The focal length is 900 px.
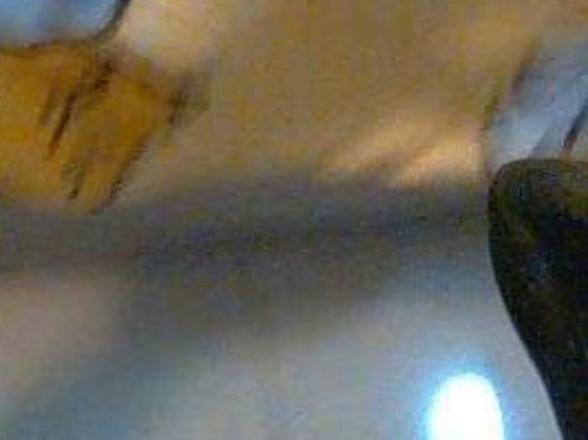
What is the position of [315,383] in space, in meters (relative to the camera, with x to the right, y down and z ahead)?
(0.013, 0.129, 0.745)

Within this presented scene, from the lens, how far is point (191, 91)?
1.231 ft

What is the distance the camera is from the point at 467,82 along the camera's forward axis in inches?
16.47

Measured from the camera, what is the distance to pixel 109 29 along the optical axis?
334 mm

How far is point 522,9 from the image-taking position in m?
0.378

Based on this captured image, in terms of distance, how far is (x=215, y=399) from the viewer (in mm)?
726

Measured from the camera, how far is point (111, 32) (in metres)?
0.335

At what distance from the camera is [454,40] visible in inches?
15.26

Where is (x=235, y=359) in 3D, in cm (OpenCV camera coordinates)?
(-5.0, 11.1, 73.8)

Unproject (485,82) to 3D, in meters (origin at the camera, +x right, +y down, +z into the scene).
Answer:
(0.086, -0.063, 0.421)

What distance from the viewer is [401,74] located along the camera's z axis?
15.68 inches

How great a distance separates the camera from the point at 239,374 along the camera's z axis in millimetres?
735
